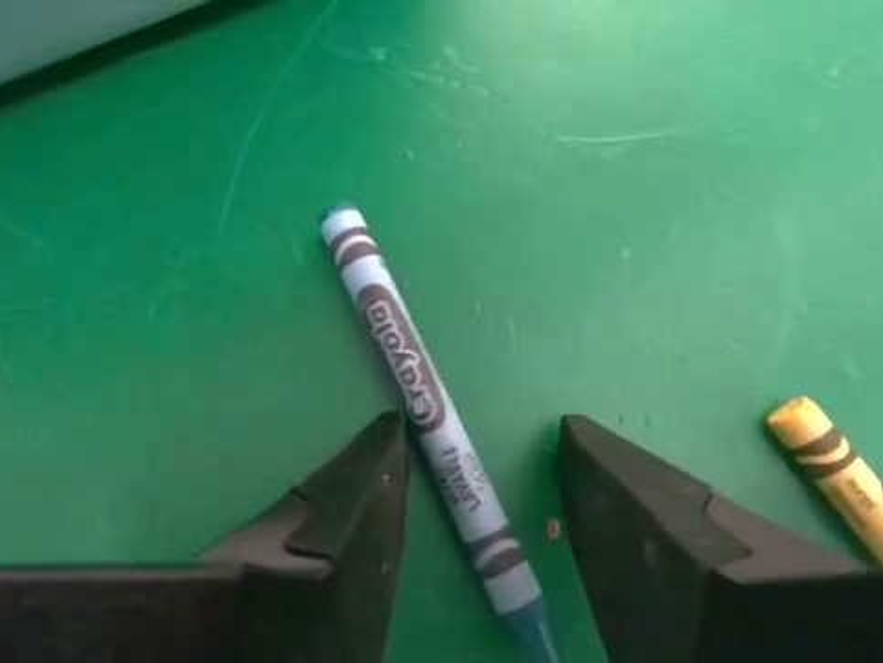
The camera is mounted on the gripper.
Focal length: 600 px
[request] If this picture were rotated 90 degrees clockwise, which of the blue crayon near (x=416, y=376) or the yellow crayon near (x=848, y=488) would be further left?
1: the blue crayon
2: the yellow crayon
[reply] 2
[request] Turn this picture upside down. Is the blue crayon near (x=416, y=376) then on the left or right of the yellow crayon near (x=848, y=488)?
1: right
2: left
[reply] 1
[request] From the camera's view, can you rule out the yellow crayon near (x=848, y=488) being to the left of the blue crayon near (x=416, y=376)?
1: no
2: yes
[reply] 2
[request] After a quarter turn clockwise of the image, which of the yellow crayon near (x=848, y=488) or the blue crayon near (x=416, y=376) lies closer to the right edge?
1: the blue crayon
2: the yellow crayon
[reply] 1
